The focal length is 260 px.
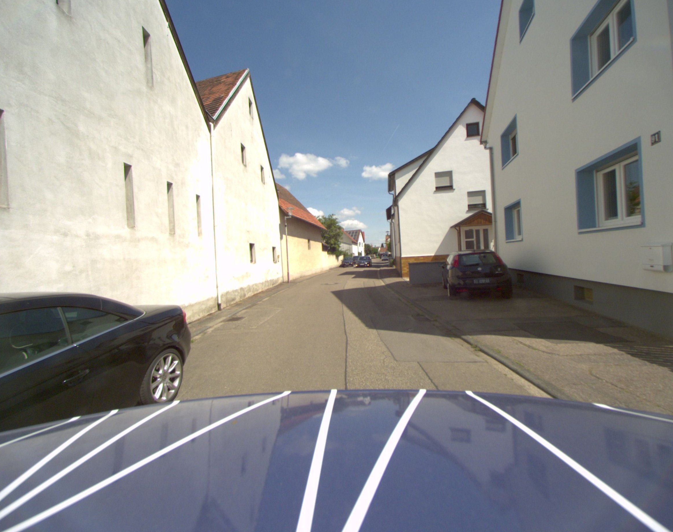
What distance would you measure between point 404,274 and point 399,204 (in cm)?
438

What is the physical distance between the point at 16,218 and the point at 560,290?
34.9 feet

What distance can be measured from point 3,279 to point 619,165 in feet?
31.9

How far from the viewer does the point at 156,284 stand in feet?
18.8

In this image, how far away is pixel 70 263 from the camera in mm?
3958

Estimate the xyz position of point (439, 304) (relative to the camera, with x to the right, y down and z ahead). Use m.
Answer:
(3.11, 1.15, 8.01)

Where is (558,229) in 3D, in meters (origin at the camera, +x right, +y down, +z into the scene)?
(5.46, -0.90, 6.50)

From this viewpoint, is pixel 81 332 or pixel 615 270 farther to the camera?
pixel 615 270

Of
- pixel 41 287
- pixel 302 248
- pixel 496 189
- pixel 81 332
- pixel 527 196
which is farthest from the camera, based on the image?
pixel 302 248

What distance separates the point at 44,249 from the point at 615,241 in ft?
29.8

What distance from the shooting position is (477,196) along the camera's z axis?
1548 centimetres

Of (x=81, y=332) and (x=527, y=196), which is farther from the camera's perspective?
(x=527, y=196)

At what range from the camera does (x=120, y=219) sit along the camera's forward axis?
4.95 meters

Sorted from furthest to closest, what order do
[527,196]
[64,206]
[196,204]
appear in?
[527,196] → [196,204] → [64,206]

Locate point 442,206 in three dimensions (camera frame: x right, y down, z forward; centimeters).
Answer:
(637, -362, 1582)

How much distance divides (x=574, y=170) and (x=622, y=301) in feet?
9.34

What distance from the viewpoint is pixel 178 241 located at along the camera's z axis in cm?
656

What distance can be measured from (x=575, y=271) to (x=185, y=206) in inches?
378

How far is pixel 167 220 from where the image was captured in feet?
20.7

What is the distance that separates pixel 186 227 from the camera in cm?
690

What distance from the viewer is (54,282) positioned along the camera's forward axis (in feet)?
12.2

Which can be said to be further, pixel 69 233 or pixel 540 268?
pixel 540 268

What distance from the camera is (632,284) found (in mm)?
4398
